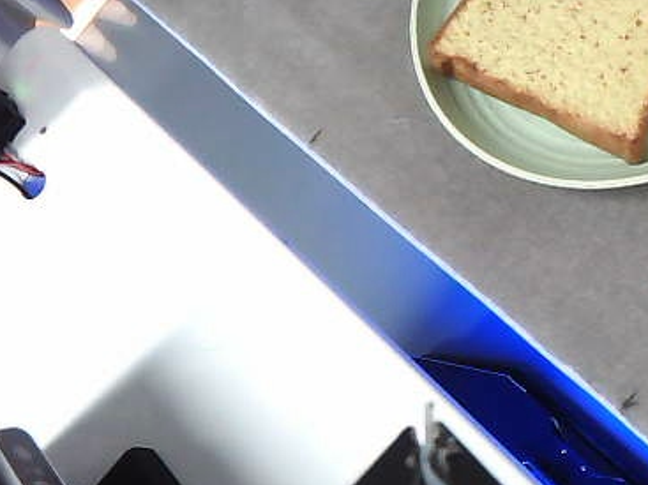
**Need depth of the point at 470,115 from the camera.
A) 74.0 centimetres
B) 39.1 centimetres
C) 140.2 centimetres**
B

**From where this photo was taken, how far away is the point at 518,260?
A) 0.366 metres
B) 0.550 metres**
A

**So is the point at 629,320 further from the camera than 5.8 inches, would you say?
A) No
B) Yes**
B

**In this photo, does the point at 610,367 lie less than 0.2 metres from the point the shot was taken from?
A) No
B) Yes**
A

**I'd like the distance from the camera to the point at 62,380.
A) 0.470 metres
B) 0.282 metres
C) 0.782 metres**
A

